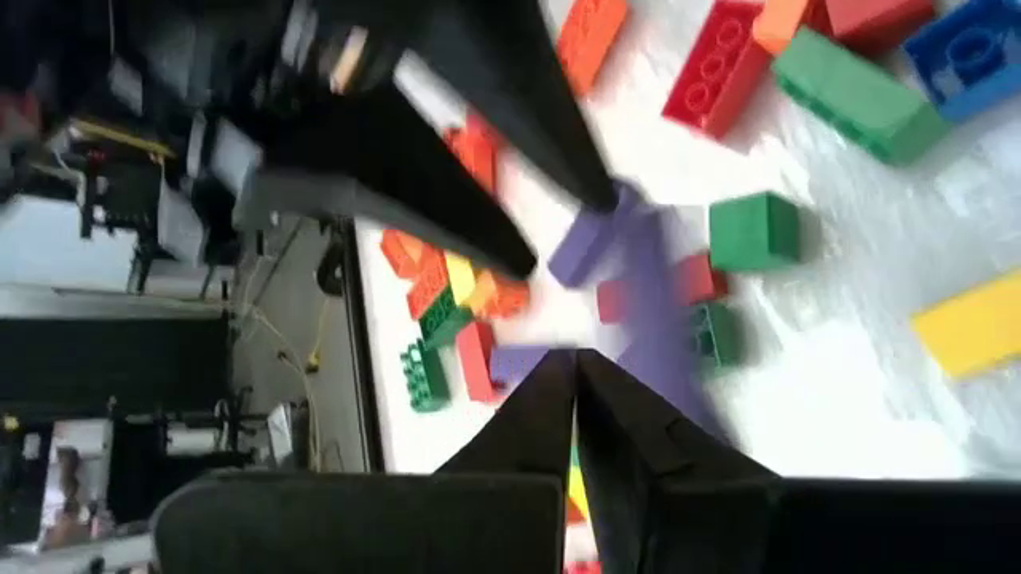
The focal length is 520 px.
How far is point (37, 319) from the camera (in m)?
3.88
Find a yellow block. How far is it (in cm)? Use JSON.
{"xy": [969, 327], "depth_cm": 17.9}
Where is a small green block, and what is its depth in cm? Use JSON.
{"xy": [444, 319], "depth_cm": 43.2}
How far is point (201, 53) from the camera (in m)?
0.12
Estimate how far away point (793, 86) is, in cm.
22.5
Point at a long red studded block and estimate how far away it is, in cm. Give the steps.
Position in the image: (476, 334)
Endpoints: (473, 321), (479, 400)
Size in the image = √((479 − 473)² + (400 − 321)²) = 79 px
Actual size ≈ 6.2 cm
Distance from the camera = focal length × actual size / size in the image = 520 × 6.2 / 79 = 40.8 cm
